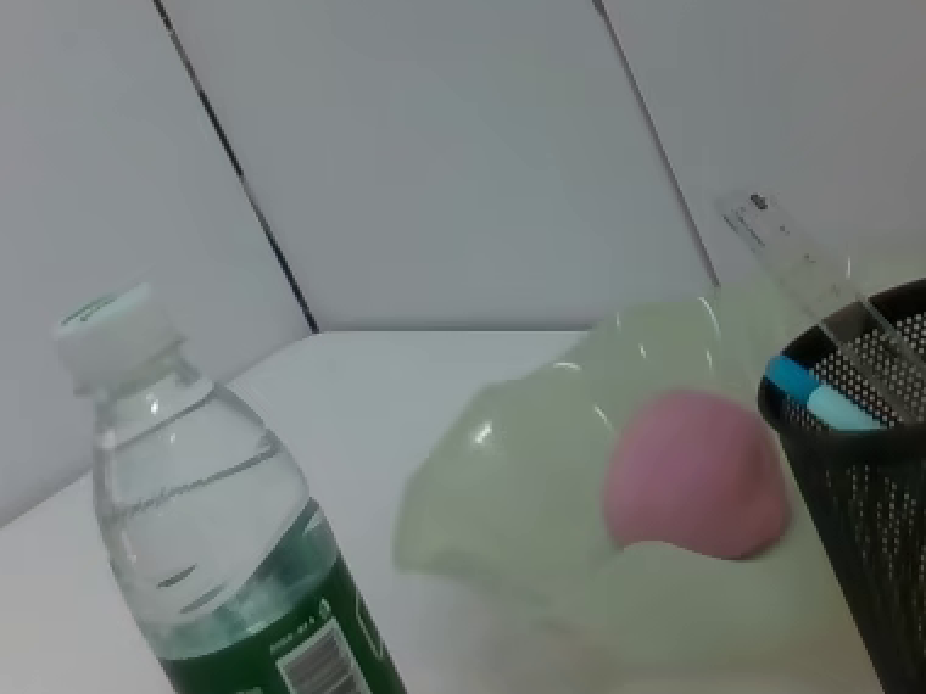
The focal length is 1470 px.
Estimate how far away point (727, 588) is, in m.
0.424
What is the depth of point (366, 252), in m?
0.938
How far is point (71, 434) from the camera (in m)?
0.938
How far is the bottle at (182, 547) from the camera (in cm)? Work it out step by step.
Actual size: about 5.8 cm
Opposite edges: (114, 580), (307, 487)
Size in the image = sqrt((307 - 114)^2 + (580 - 487)^2) = 214 px
Depth = focal length * actual size / size in the image = 1470 * 5.8 / 214 = 39.8 cm
